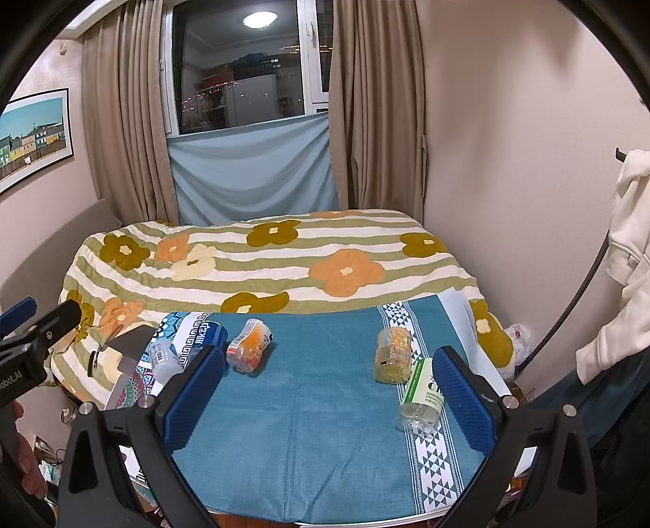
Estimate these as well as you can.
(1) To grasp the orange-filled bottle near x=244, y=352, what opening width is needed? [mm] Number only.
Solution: 53
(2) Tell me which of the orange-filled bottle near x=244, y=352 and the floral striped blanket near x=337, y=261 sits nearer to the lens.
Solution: orange-filled bottle
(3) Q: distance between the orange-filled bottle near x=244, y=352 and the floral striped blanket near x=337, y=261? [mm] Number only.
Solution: 665
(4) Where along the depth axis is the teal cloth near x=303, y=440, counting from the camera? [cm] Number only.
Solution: 30.3
